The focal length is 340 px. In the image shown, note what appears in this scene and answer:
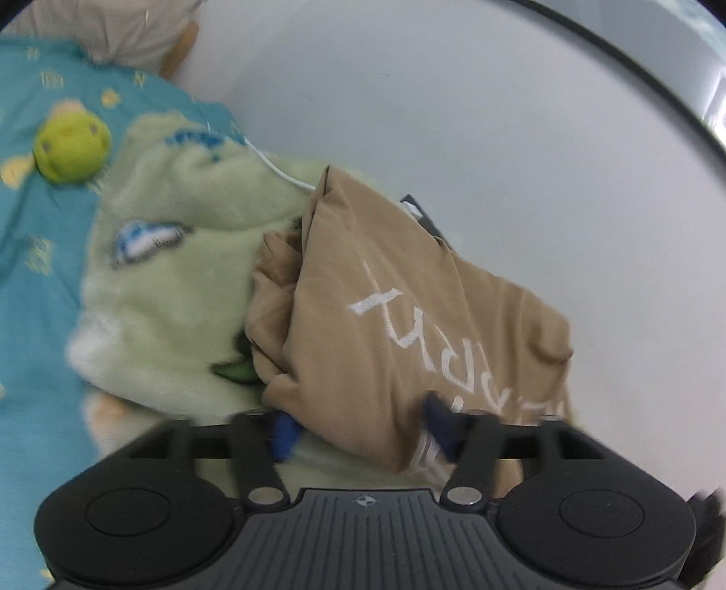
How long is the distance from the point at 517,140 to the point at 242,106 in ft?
2.770

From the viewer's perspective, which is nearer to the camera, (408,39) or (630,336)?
(630,336)

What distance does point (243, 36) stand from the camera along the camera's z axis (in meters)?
0.836

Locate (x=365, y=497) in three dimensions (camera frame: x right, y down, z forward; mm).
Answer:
(0, 37, 60)

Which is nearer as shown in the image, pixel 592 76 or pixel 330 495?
pixel 330 495

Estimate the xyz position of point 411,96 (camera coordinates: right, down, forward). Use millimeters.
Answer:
(86, -422, 556)

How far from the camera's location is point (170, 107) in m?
0.628

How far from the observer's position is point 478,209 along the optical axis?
19.58 inches

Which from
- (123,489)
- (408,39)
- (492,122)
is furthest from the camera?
(408,39)

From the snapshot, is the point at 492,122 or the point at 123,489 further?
the point at 492,122

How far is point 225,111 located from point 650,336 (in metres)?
1.200

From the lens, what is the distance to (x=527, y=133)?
0.443 meters

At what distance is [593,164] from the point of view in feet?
1.277

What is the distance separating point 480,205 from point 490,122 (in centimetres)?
15.4

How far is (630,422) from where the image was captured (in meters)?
0.361

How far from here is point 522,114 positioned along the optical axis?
0.445 meters

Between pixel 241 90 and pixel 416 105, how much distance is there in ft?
2.282

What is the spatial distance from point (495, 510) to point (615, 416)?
1.554ft

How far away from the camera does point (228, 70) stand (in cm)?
92.9

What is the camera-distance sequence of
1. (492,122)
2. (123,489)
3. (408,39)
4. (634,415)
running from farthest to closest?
1. (408,39)
2. (492,122)
3. (634,415)
4. (123,489)

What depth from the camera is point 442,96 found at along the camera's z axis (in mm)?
522

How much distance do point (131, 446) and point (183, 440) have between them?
0.016 metres

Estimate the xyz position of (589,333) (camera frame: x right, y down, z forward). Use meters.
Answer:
(0.315, 0.028, 0.405)
